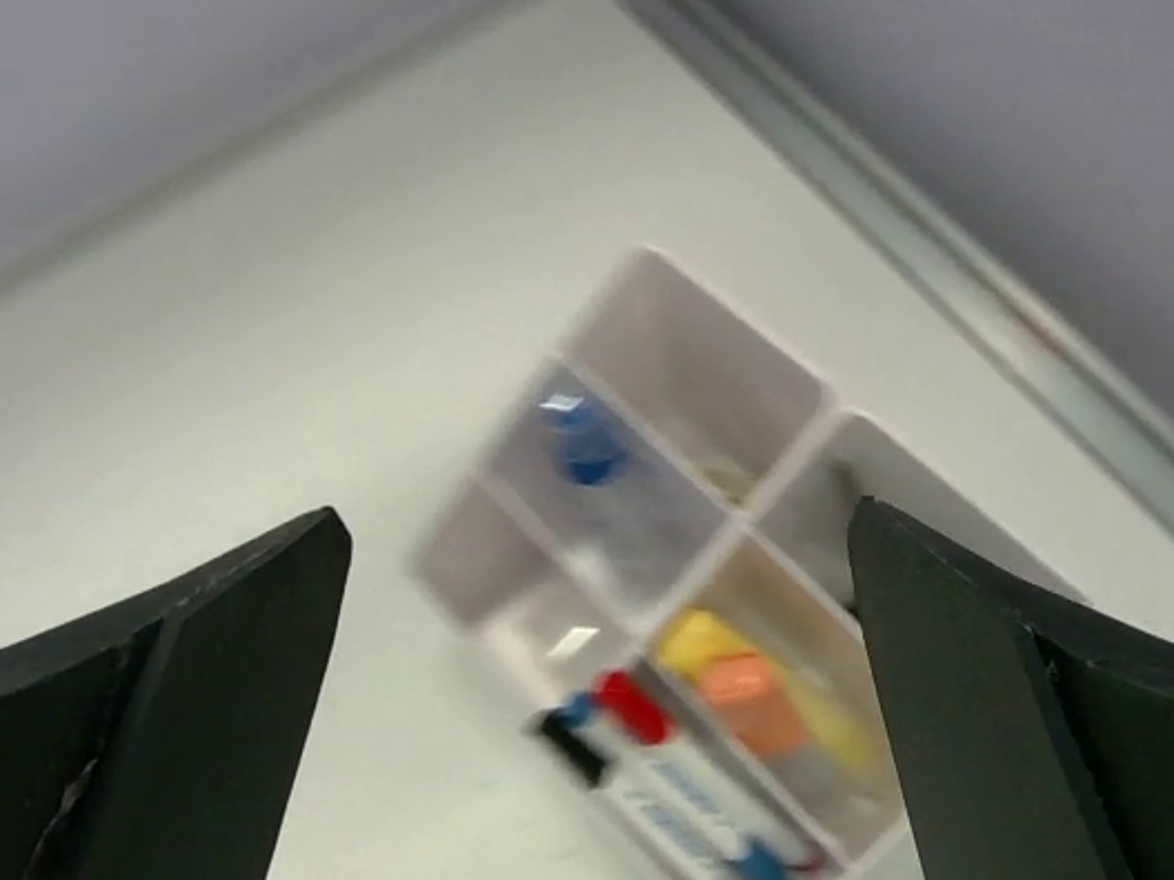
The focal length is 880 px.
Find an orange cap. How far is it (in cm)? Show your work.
Location: (743, 690)
Opposite edges: (725, 658), (777, 753)
Size in the image = √((777 - 725)² + (753 - 658)²) = 108 px
Physical size ≈ 3.4 cm
Distance from the camera = focal length × physical size / size in the image = 880 × 3.4 / 108 = 27.7 cm
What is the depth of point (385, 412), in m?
0.46
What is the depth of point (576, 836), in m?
0.36
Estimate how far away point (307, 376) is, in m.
0.48
